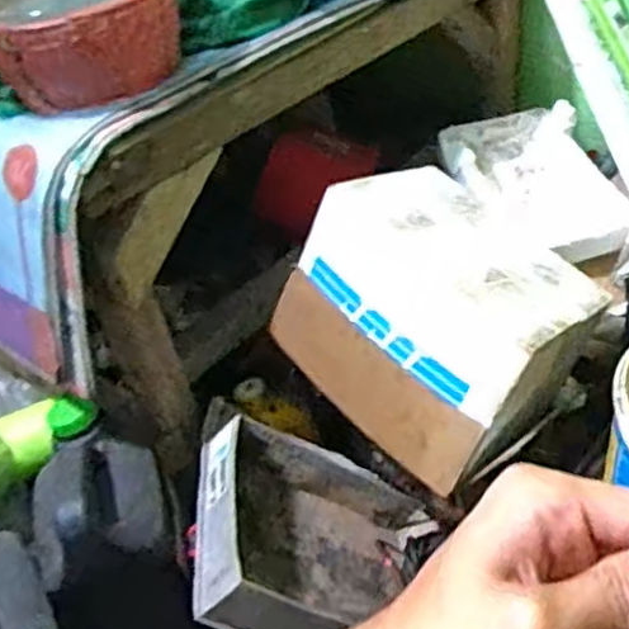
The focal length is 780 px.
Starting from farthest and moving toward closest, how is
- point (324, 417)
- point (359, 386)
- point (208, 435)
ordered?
point (324, 417)
point (208, 435)
point (359, 386)

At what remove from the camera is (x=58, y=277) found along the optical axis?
71.2 centimetres

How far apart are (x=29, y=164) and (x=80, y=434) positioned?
285 millimetres

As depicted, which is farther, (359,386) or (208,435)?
(208,435)

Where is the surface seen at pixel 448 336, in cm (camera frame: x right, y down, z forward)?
(12.8, 2.0, 73.4)

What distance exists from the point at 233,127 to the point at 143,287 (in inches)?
6.88

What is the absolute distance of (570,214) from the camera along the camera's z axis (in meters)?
0.946

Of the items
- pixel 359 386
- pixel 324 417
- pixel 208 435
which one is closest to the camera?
pixel 359 386

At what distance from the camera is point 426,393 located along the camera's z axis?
745 mm

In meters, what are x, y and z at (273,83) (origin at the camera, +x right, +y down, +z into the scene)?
(-0.041, -0.235, 0.779)

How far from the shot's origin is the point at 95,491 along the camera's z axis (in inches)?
30.20

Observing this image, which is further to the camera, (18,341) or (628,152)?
(628,152)

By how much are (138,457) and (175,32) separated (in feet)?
1.376

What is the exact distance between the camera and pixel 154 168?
0.720 metres

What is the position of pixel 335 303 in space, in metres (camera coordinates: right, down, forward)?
(0.023, -0.013, 0.793)

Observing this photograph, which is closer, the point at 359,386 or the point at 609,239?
the point at 359,386

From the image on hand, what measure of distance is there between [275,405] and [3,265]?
1.174 ft

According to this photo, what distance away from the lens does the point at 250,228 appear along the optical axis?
1159 mm

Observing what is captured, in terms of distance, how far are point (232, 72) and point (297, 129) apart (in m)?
0.370

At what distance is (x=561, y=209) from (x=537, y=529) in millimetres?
776

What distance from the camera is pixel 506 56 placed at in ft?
3.539

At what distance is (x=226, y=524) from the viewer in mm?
771

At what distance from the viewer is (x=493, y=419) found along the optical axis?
714mm
